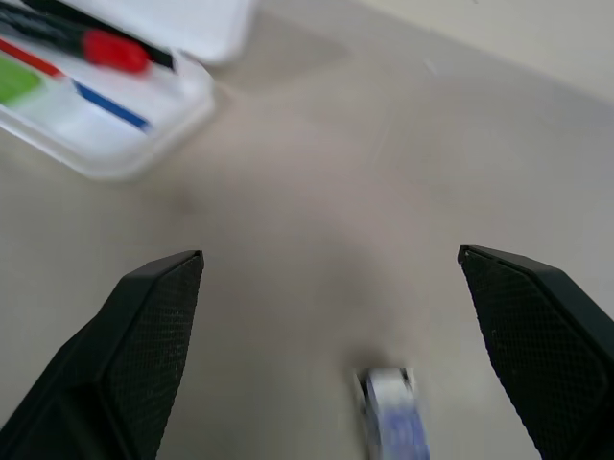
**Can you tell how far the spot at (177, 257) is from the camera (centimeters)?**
9.1 cm

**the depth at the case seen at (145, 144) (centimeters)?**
19.8 cm

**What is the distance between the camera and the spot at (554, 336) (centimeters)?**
6.5 cm

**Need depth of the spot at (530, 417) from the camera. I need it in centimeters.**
7.1 cm

